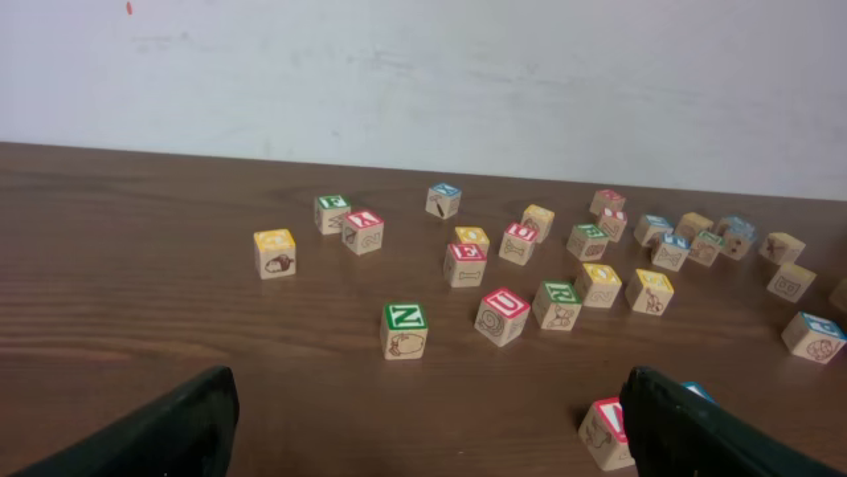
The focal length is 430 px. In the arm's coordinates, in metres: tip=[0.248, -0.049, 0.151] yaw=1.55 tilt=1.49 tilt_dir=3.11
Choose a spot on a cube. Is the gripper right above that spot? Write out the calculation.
Cube: pixel (813, 337)
Going straight down, the gripper lands: below the image
Gap right in the image ≈ 0.370 m
Gap up in the image ≈ 0.219 m
Image right, in the arm's axes = (cos(yaw), sin(yaw)) = (cos(1.55), sin(1.55)) = (0.021, 1.000)
Image up, in the arm's axes = (-sin(yaw), cos(yaw)) = (-1.000, 0.021)
Move = gap right × image right + gap up × image up = 0.370 × (0.021, 1.000) + 0.219 × (-1.000, 0.021) = (-0.211, 0.375) m
Goal = tip + move = (0.248, -0.049) + (-0.211, 0.375) = (0.037, 0.326) m
Length of the move = √((-0.211)² + 0.375²) = 0.430 m
Lined up (within 0.02 m)? 0.430 ≥ 0.02, so no
